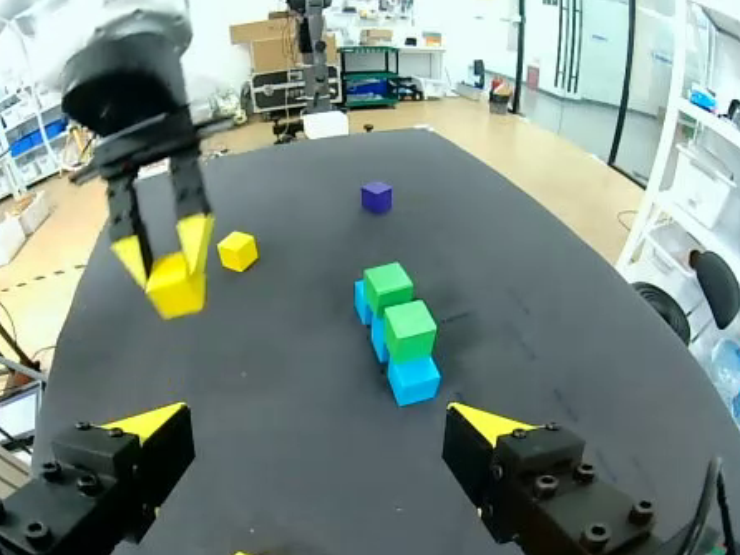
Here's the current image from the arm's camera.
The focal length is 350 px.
I'd like the distance from the camera to the spot at (223, 461).
Options: 12.8 centimeters | 7.8 centimeters | 20.8 centimeters
Answer: 20.8 centimeters
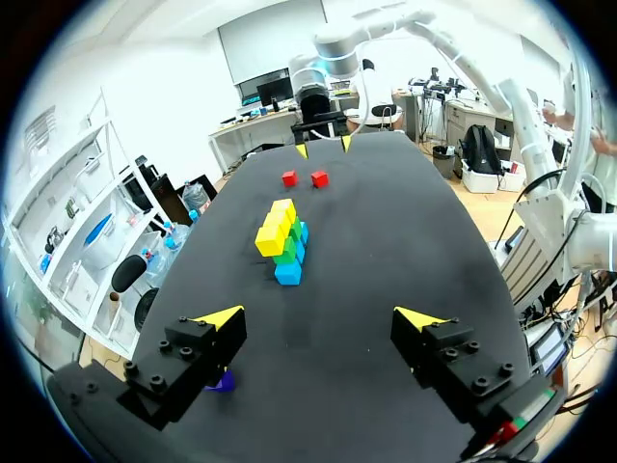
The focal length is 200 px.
I'd like the distance from the camera to the spot at (245, 281).
Options: 67.3 centimeters | 33.5 centimeters
Answer: 33.5 centimeters
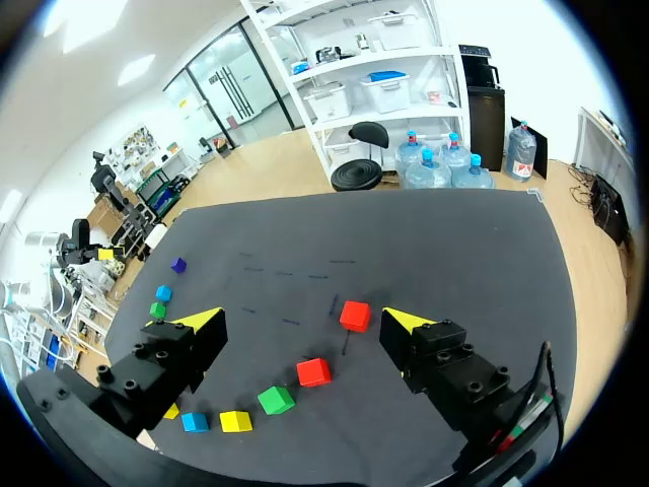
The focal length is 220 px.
I'd like the distance from the camera to the spot at (389, 159).
Options: 153.5 centimeters | 319.1 centimeters
Answer: 153.5 centimeters
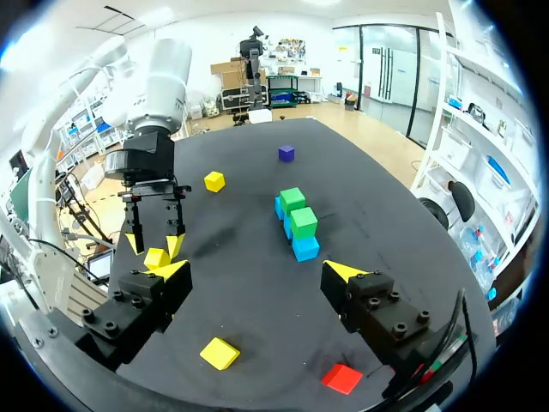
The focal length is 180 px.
I'd like the distance from the camera to the spot at (338, 75).
Options: 729.7 centimeters | 370.1 centimeters | 187.8 centimeters
Answer: 370.1 centimeters
